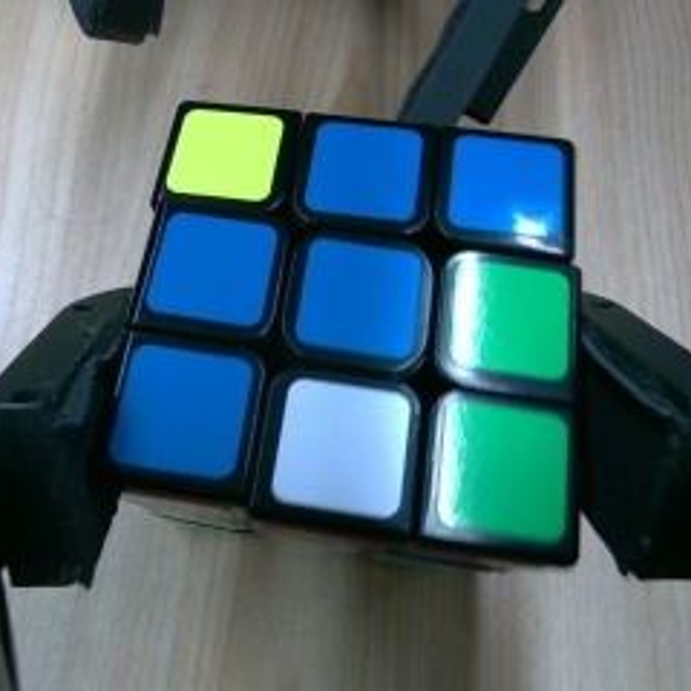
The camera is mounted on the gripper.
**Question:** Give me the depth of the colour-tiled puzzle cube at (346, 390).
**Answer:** 7.0 centimetres.

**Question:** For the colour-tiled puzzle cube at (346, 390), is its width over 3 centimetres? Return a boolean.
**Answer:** True

